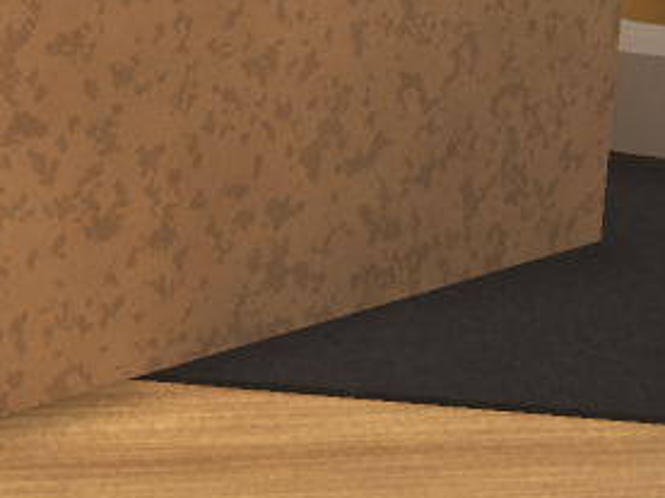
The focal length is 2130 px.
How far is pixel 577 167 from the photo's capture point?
490mm

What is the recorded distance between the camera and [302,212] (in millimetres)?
416

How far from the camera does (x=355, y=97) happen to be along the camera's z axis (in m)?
0.421

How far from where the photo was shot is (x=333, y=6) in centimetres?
41.0

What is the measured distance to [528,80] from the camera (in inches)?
18.41
